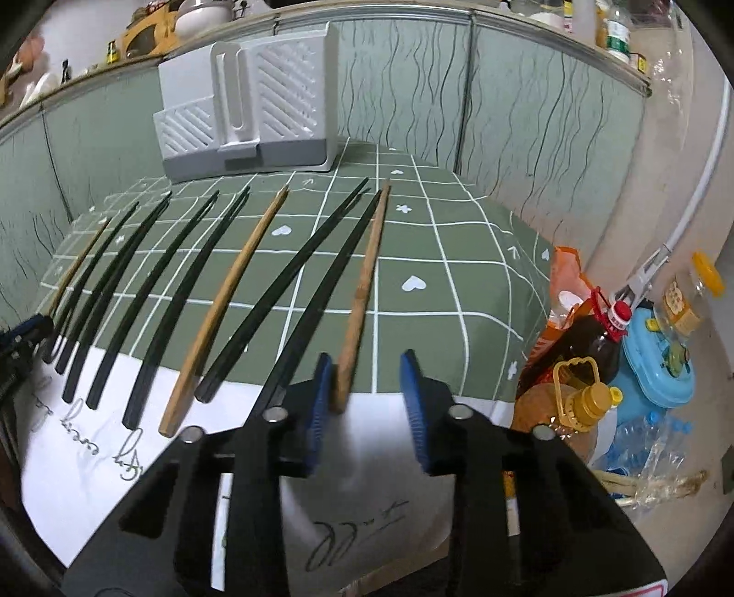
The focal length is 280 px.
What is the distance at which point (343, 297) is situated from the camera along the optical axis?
16.5 cm

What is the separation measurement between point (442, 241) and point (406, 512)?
0.18 m

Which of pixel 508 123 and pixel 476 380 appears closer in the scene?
pixel 476 380

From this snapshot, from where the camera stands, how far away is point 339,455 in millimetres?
101

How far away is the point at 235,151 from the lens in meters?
0.28

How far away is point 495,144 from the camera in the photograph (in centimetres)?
49.4

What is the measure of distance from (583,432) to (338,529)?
35.8 centimetres

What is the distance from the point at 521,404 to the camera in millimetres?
338

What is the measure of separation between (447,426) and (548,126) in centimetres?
63.6

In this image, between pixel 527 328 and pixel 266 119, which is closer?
pixel 527 328

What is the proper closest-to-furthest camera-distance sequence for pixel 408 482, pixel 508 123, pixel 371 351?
pixel 408 482, pixel 371 351, pixel 508 123

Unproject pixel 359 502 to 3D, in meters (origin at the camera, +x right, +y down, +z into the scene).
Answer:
(-0.002, 0.082, 0.089)

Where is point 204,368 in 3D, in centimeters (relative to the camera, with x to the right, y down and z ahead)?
(-8.4, 3.9, 12.8)

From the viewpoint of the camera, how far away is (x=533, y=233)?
0.27 metres

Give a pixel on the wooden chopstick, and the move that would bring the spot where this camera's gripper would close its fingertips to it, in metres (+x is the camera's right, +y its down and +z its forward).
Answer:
[367, 275], offset (0.001, -0.048, 0.048)

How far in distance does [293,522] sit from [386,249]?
0.17 metres

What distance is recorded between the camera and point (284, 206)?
0.24 metres

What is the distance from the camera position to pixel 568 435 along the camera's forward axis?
0.26 meters
